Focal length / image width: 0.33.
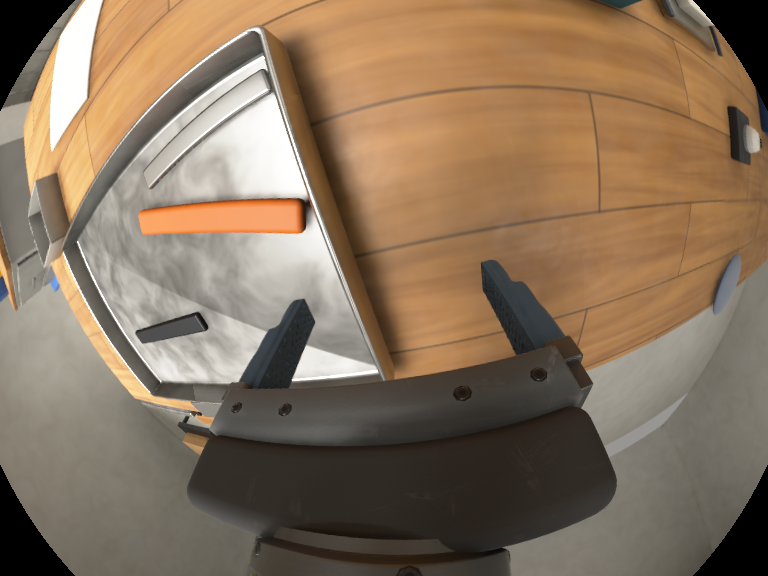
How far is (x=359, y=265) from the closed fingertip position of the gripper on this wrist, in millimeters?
83

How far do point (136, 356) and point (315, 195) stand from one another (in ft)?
1.738

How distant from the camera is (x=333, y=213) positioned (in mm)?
185

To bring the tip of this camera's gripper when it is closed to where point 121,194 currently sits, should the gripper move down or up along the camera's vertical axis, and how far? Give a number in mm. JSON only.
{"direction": "up", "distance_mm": 123}

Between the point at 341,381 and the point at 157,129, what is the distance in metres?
0.359

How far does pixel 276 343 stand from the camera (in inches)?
4.75

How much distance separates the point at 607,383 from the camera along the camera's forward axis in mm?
1635

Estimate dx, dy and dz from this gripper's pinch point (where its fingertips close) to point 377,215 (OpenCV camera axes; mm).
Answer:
(-10, -64, 51)

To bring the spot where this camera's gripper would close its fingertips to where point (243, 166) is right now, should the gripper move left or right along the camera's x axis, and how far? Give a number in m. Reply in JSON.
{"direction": "left", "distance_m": 0.127}

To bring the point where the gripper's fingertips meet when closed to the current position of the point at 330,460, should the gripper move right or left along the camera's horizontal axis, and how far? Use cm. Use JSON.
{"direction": "left", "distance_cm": 1.7}

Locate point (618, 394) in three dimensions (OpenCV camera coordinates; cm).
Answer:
(255.5, 116.0, 175.7)

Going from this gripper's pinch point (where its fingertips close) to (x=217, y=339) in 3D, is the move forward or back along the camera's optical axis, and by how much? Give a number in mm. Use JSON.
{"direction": "forward", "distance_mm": 130}

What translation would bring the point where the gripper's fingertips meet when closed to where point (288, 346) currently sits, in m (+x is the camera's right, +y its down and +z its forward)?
(-0.056, 0.027, -0.027)

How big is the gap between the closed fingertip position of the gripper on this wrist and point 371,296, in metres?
0.092

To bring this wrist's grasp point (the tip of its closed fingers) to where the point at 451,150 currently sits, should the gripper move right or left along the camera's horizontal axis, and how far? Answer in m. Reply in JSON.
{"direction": "right", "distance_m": 0.048}

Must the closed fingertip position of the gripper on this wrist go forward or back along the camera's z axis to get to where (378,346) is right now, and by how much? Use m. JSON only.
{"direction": "forward", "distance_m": 0.081}

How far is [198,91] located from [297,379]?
0.347 metres

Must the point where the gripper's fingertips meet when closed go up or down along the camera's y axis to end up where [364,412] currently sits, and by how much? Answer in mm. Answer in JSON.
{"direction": "down", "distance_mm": 28}

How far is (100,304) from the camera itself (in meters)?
0.265

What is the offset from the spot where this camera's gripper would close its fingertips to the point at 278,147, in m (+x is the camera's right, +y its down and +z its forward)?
(-0.091, -0.118, 0.018)
